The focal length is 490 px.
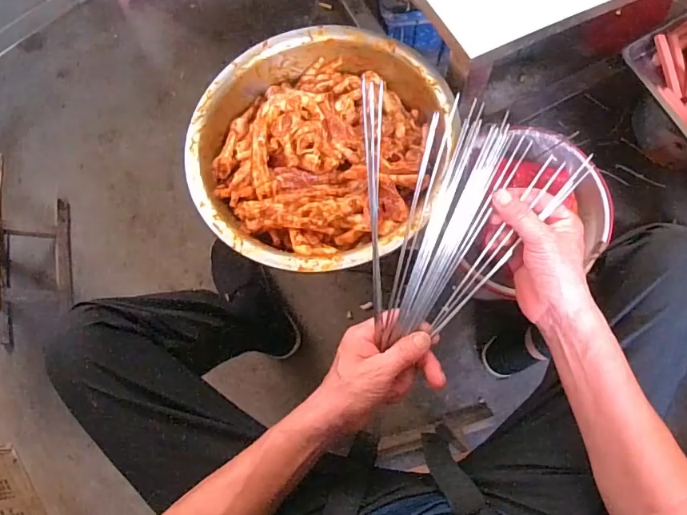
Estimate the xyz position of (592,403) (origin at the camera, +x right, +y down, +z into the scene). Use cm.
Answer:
(19.4, 12.6, 35.1)

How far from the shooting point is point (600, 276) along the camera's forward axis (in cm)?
43.2

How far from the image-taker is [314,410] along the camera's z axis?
40.4 cm

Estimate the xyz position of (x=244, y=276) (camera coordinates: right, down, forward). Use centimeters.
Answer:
(-17.4, 3.5, 84.6)

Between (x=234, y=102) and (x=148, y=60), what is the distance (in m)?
0.571

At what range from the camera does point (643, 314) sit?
0.367 m

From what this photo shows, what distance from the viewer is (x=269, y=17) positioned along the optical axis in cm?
98.9

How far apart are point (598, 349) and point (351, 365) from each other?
20.5 cm

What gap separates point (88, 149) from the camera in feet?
3.123

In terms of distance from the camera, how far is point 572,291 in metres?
0.363

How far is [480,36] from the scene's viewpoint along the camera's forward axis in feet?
1.317

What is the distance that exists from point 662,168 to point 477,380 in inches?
22.03

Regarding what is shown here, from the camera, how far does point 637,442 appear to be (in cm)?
32.2

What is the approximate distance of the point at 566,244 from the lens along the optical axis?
37.3cm

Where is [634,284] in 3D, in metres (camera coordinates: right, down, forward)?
(0.256, 0.031, 0.383)
